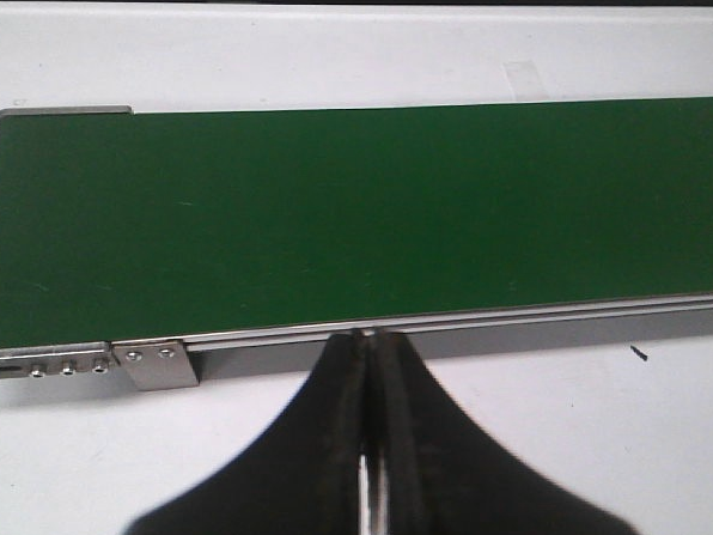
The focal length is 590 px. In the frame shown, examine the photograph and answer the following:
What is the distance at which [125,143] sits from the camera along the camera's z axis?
0.350 metres

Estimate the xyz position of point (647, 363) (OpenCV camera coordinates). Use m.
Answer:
(0.190, 0.062, 0.387)

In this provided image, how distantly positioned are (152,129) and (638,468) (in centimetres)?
35.4

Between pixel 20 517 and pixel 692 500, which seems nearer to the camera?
pixel 20 517

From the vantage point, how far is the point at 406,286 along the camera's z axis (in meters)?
0.320

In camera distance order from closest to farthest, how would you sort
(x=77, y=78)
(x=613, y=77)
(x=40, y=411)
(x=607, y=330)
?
1. (x=40, y=411)
2. (x=607, y=330)
3. (x=77, y=78)
4. (x=613, y=77)

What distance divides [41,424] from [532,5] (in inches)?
20.89

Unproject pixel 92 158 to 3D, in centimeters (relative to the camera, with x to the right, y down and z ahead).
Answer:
(-15.3, -6.4, 34.3)

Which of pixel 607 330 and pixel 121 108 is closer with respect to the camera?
pixel 121 108

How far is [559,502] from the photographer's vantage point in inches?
2.61

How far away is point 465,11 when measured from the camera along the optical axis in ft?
1.773

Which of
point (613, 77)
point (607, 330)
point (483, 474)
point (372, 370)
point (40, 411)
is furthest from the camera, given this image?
point (613, 77)

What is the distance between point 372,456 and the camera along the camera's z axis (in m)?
0.100

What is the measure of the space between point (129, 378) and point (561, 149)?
11.93 inches

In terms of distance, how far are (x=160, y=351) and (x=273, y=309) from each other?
0.193 feet

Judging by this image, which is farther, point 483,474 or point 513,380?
point 513,380

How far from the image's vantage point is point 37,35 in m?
0.478

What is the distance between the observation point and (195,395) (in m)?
0.353

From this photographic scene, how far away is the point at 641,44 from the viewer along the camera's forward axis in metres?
0.539

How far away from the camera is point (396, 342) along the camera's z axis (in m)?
0.108

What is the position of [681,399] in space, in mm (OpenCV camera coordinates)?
(206, 83, 377)

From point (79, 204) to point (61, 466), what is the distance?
14.2cm

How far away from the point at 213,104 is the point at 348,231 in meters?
0.197
